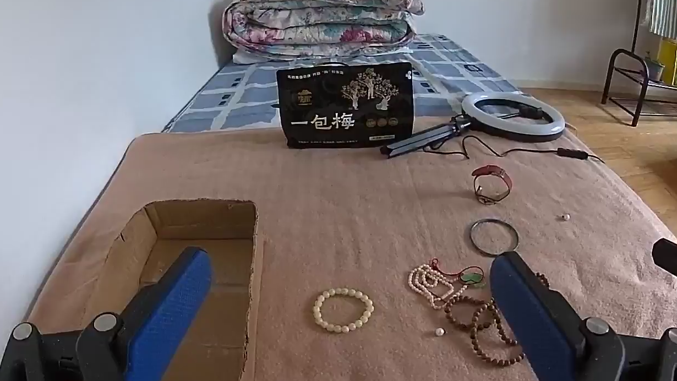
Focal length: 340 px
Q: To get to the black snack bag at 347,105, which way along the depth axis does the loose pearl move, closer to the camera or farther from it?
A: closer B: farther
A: B
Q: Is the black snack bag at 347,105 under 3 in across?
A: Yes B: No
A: B
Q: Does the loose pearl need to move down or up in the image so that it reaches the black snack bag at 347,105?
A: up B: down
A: A
